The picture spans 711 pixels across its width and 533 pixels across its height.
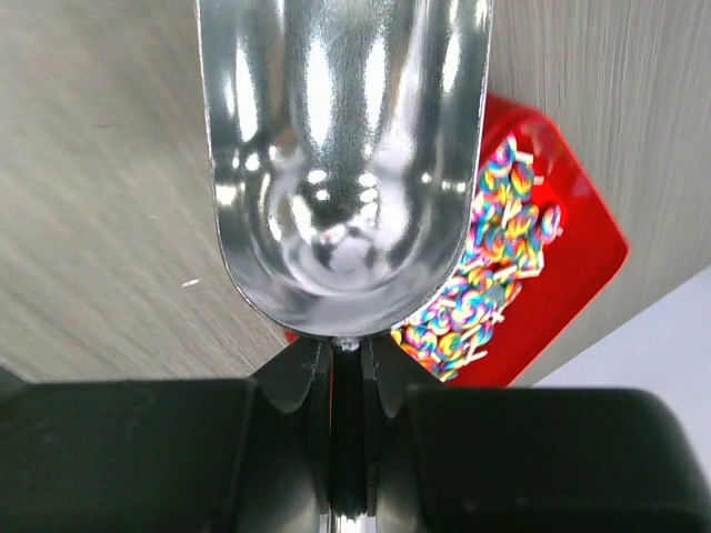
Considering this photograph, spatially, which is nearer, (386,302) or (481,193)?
(386,302)

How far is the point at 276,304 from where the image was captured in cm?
10.8

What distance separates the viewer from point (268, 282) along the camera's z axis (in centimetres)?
10.9

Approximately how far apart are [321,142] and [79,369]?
210 mm

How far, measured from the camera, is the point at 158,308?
0.765 ft

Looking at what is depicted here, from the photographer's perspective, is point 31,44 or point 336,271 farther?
point 31,44

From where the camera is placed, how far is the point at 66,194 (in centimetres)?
18.4

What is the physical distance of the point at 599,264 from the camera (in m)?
0.321

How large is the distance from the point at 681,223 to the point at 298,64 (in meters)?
0.489

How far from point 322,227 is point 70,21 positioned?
0.131 meters

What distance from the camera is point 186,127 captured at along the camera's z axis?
0.191 m

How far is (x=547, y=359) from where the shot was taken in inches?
18.79

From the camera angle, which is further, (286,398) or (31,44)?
(31,44)

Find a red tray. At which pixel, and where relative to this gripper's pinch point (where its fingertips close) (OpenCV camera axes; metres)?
(578,267), offset (0.173, -0.017, 0.184)

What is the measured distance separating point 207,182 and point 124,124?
0.042 metres

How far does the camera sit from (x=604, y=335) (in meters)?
0.513

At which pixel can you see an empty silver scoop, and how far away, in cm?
(344, 168), 10.6 cm

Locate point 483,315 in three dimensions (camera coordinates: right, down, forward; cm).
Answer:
(9.6, 3.8, 32.9)

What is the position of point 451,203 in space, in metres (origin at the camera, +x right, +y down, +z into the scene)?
(0.024, -0.016, 0.113)
